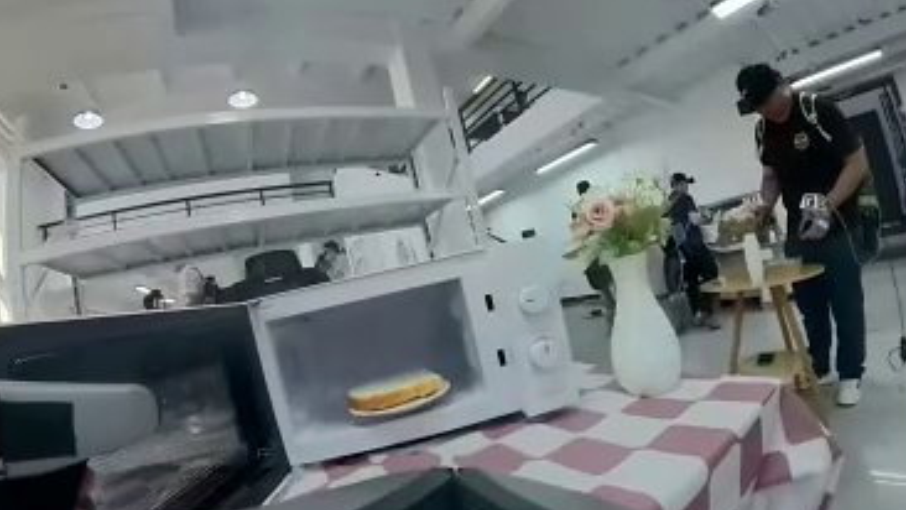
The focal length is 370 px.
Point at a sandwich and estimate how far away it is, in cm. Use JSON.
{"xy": [397, 394], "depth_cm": 50.8}
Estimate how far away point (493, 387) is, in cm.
51.3
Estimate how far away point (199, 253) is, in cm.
162.3
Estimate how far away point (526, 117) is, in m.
4.441
